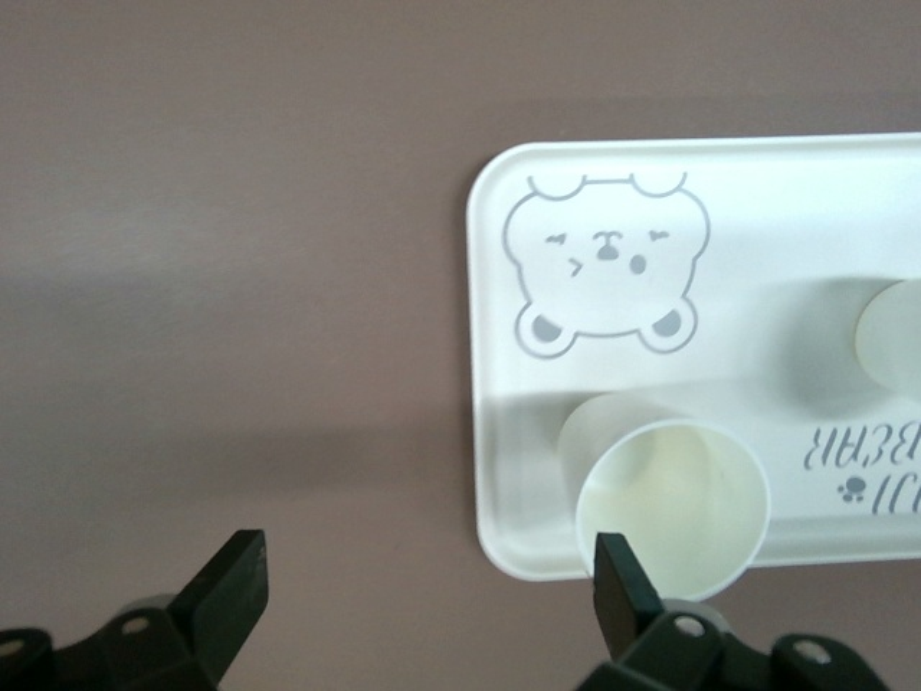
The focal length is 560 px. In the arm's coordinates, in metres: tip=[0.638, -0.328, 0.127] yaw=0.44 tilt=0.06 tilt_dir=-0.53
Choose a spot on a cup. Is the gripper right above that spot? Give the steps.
Cup: pixel (887, 339)
Where the gripper would land: (436, 435)
Gap right in the picture ~ 0.227 m
Gap up in the picture ~ 0.047 m
Picture right, in the arm's axes = (cos(yaw), sin(yaw)) = (cos(0.44), sin(0.44)) = (0.905, 0.426)
Picture up, in the arm's axes = (-sin(yaw), cos(yaw)) = (-0.426, 0.905)
Move = gap right * picture right + gap up * picture up = 0.227 * (0.905, 0.426) + 0.047 * (-0.426, 0.905) = (0.185, 0.139) m
Target = tip + move = (0.638, -0.328) + (0.185, 0.139) = (0.823, -0.189) m
Length of the move = sqrt(0.185**2 + 0.139**2) = 0.231 m
Lined up (within 0.02 m)? 0.231 >= 0.02, so no
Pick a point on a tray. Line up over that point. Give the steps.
Tray: pixel (750, 248)
Where the gripper would land: (436, 435)
Gap right in the picture ~ 0.160 m
Gap up in the picture ~ 0.094 m
Picture right, in the arm's axes = (cos(yaw), sin(yaw)) = (cos(0.44), sin(0.44)) = (0.905, 0.426)
Picture up, in the arm's axes = (-sin(yaw), cos(yaw)) = (-0.426, 0.905)
Move = gap right * picture right + gap up * picture up = 0.160 * (0.905, 0.426) + 0.094 * (-0.426, 0.905) = (0.105, 0.153) m
Target = tip + move = (0.638, -0.328) + (0.105, 0.153) = (0.743, -0.175) m
Length of the move = sqrt(0.105**2 + 0.153**2) = 0.186 m
Already lined up (within 0.02 m)? 0.186 >= 0.02, so no
